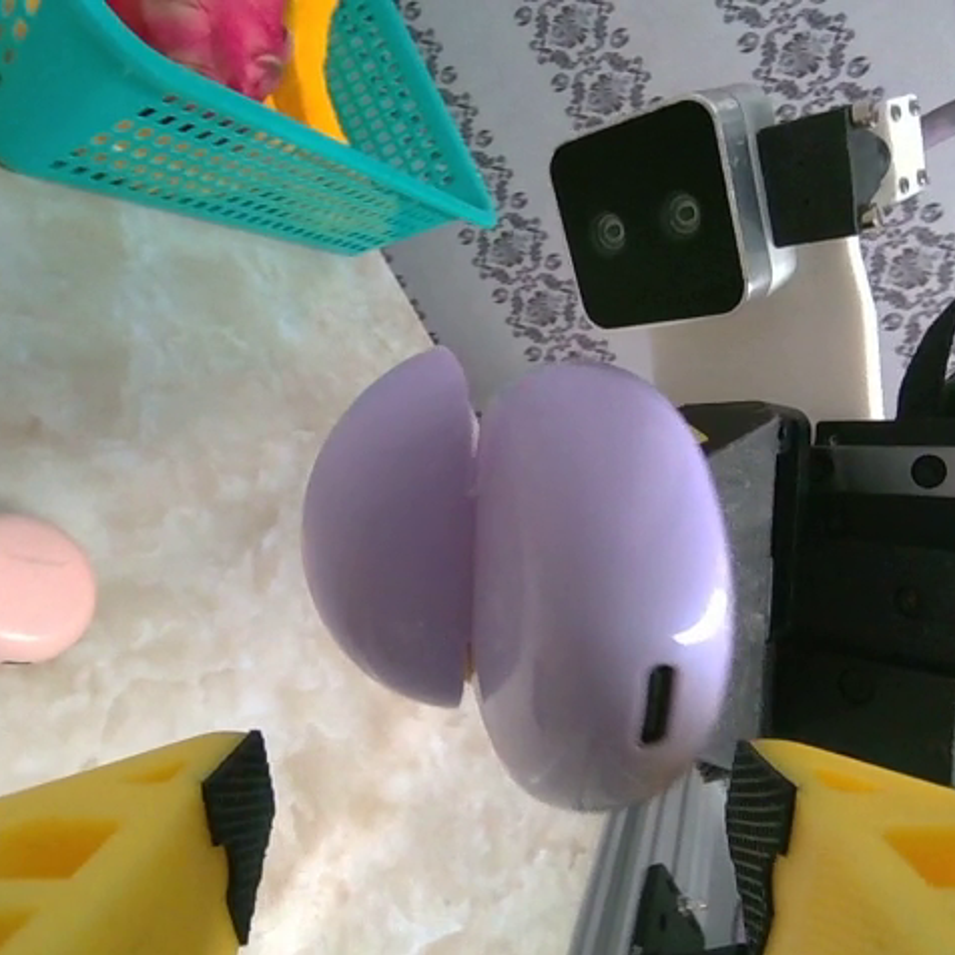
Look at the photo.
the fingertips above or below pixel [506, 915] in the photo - Above.
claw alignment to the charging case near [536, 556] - 0.1 inches right, then 1.2 inches up.
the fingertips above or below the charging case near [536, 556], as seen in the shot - Below.
